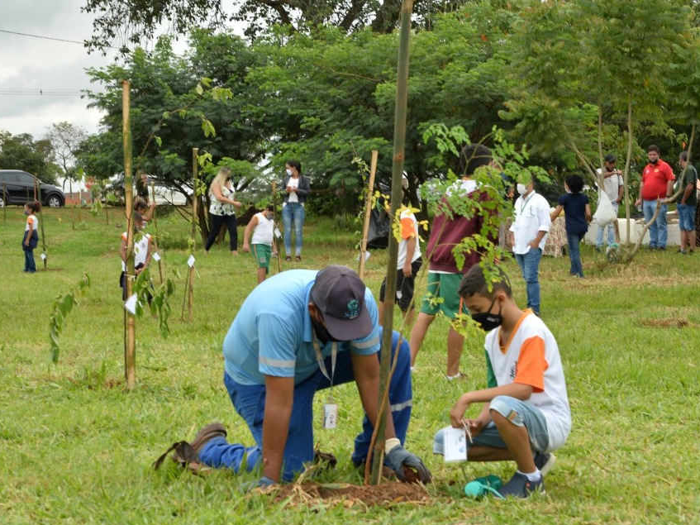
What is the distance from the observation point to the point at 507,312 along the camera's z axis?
5.13 m

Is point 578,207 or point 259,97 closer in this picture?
point 578,207

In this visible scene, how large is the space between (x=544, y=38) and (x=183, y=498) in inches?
543

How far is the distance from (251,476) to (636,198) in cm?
2023

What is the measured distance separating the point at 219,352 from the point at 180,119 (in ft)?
56.4

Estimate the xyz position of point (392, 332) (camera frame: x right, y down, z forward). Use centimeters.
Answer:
(20, 33, 497)

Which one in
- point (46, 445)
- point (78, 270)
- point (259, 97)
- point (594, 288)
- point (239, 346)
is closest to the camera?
point (239, 346)

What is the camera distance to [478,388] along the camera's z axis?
7886mm

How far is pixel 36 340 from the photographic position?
10779 mm

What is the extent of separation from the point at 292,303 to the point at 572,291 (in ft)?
34.2

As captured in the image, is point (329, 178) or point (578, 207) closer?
point (578, 207)

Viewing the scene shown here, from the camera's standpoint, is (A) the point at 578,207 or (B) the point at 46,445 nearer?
(B) the point at 46,445

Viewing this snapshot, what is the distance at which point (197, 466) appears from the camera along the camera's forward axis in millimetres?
5427

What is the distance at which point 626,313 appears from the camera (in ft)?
40.7

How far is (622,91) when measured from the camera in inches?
633

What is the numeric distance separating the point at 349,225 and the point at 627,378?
766 inches

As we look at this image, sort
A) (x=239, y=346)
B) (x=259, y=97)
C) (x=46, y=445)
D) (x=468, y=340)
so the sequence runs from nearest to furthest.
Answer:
(x=239, y=346), (x=46, y=445), (x=468, y=340), (x=259, y=97)

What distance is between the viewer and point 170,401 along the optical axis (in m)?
7.50

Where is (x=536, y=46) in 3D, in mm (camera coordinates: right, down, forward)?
(3053, -3526, 17007)

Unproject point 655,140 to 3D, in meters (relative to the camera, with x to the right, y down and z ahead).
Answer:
(8.76, -3.48, 29.78)

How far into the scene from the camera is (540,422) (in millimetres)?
5057

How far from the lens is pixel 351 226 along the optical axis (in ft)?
89.8

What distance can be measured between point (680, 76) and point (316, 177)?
8.34 metres
